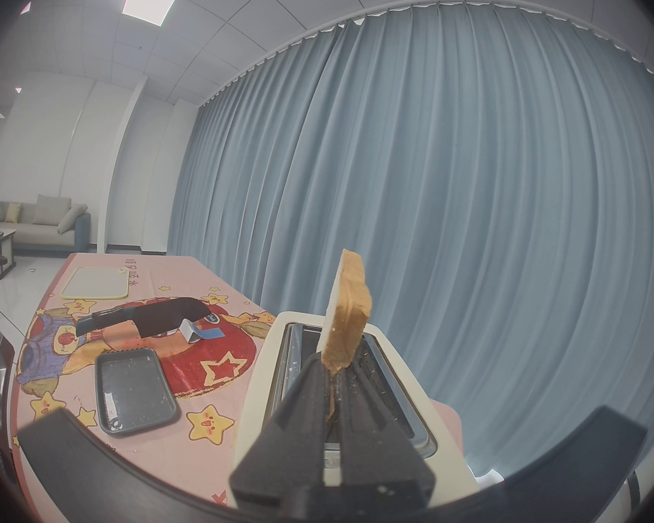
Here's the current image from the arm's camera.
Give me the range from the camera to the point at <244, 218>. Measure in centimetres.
148.1 centimetres
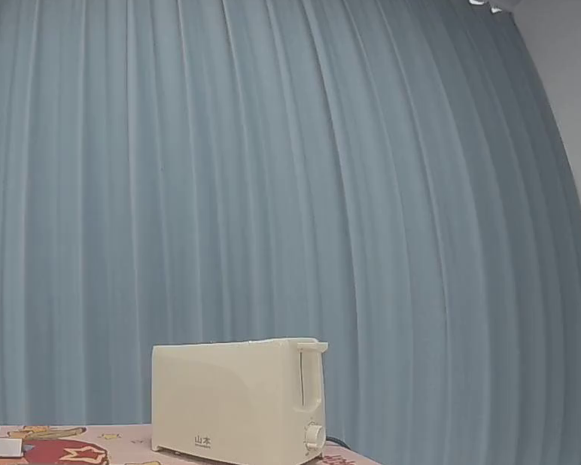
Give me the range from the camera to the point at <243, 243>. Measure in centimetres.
139.1 centimetres
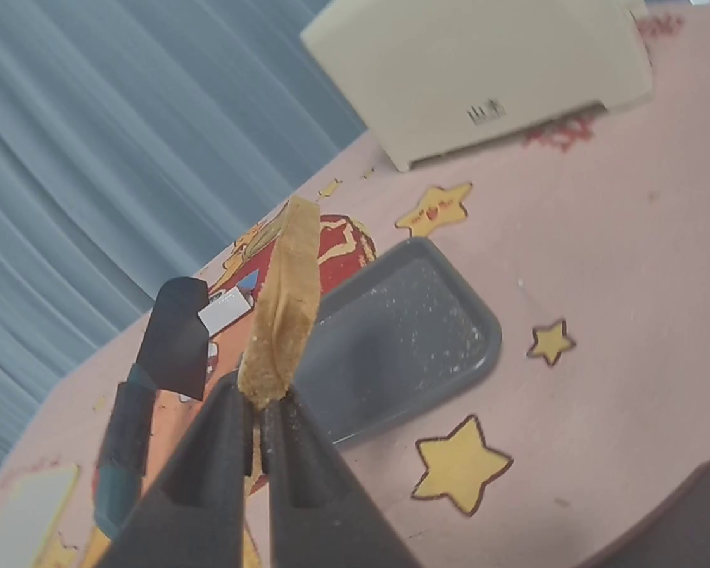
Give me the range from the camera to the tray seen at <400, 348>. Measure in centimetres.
17.0 centimetres
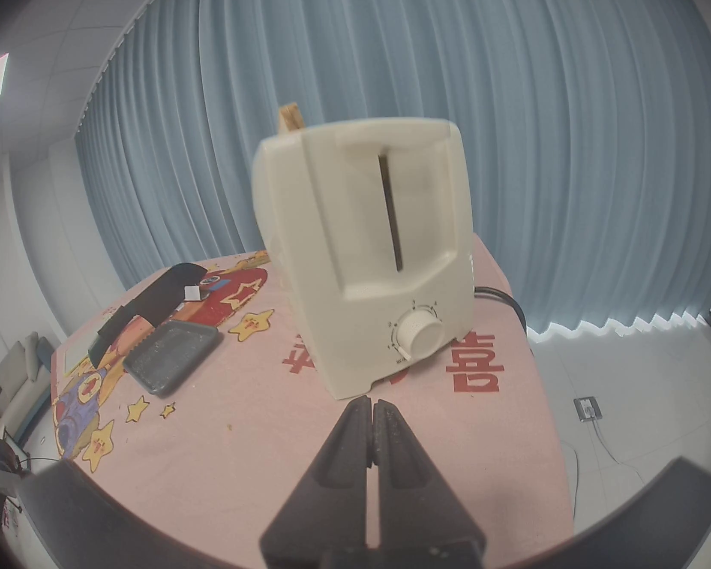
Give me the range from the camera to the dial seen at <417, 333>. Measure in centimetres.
12.6 centimetres
